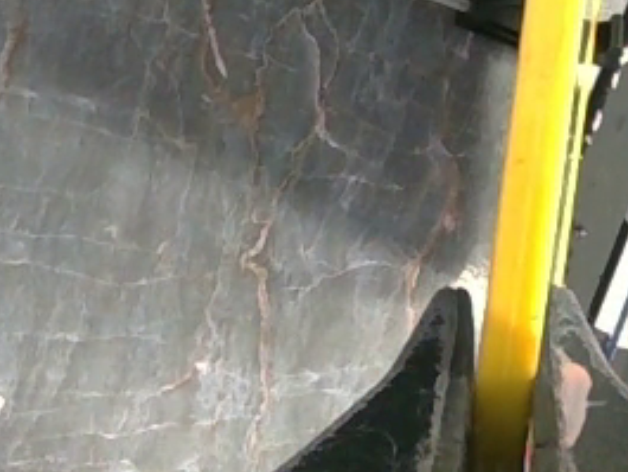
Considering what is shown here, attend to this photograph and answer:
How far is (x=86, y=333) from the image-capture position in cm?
29.8

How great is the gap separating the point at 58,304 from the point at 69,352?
1.4 centimetres

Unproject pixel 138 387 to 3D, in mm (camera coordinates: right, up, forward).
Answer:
(-48, -43, 309)

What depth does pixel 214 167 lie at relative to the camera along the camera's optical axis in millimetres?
315

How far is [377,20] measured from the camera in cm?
34.3

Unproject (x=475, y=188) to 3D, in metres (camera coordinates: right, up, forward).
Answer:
(0.060, 0.018, 0.376)

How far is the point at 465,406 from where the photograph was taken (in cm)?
10.3

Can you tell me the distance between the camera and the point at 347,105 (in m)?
0.34

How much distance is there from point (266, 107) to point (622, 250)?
188 mm

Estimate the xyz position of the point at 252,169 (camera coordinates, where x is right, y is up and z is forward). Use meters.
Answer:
(-0.017, 0.021, 0.322)

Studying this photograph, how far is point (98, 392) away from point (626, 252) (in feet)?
0.77

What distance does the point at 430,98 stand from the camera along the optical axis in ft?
1.18

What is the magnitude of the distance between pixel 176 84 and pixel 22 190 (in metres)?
0.05

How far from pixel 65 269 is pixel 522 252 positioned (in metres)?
0.21

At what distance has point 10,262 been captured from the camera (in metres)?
0.28

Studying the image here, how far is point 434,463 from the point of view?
8.7 cm

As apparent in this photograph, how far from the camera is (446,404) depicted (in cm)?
10.1
